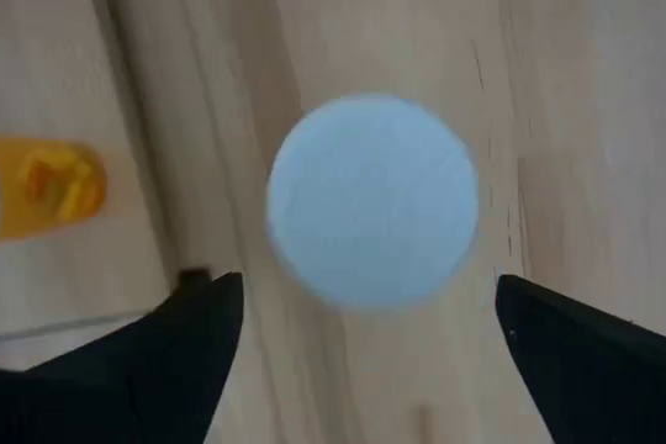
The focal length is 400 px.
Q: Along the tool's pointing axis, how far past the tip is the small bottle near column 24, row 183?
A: 4.1 centimetres
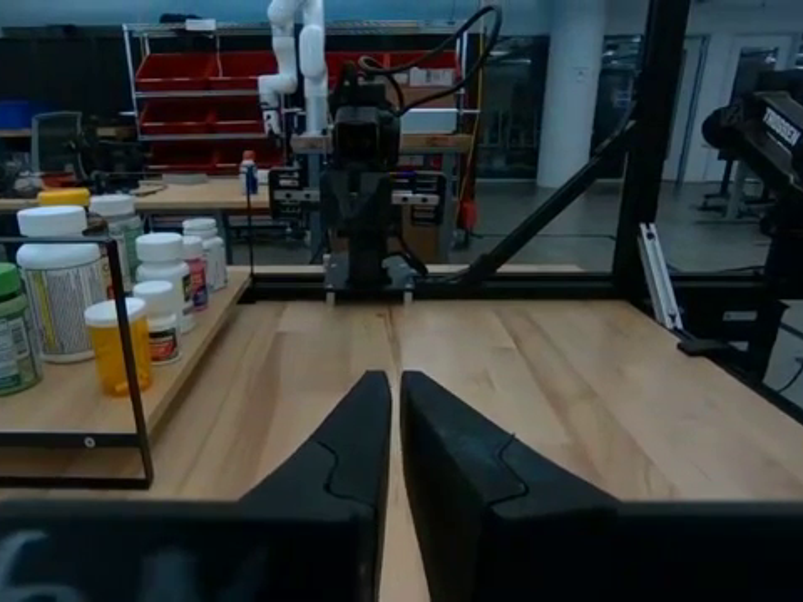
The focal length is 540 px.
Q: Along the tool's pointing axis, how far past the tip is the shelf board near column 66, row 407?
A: 25.3 centimetres
